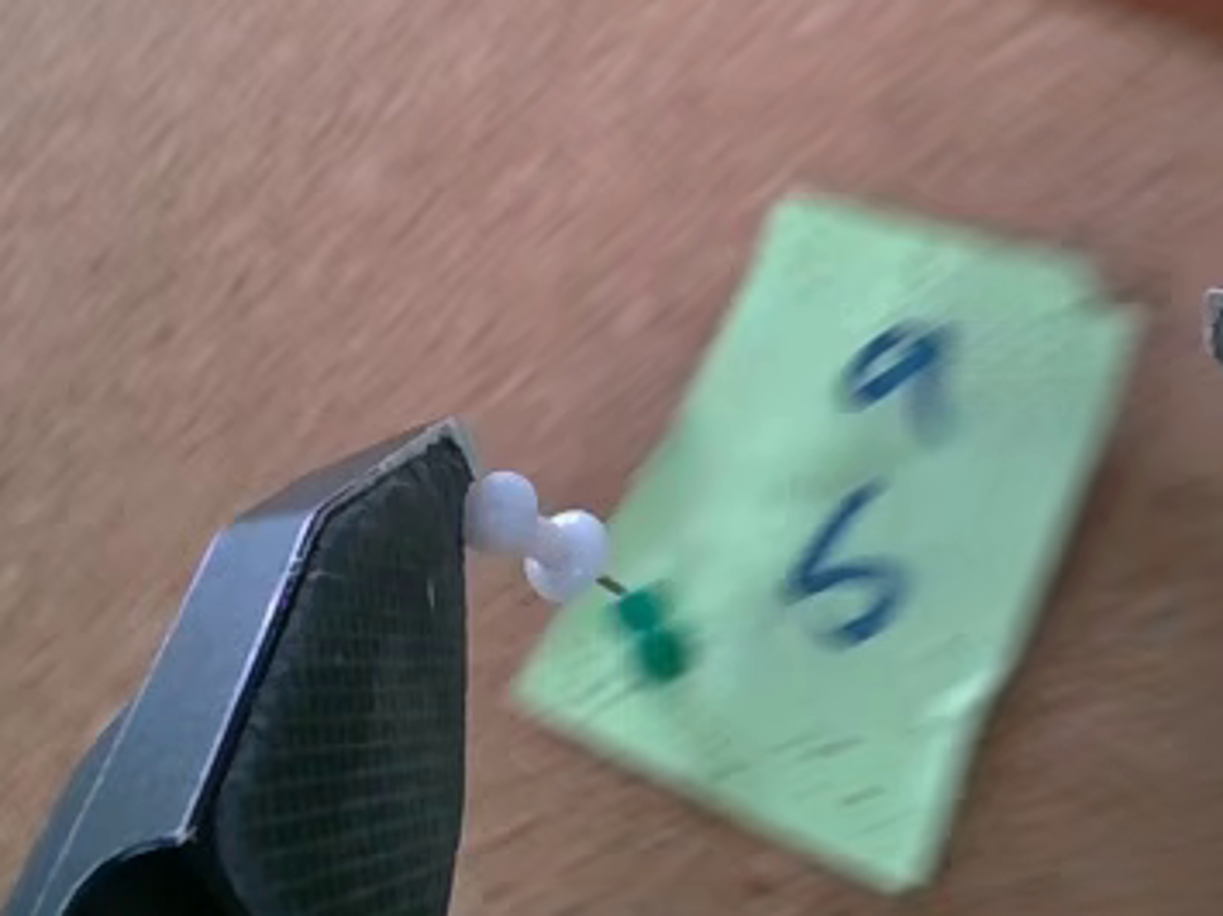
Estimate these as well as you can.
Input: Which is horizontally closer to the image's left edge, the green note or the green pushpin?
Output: the green pushpin
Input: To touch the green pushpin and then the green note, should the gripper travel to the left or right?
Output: right
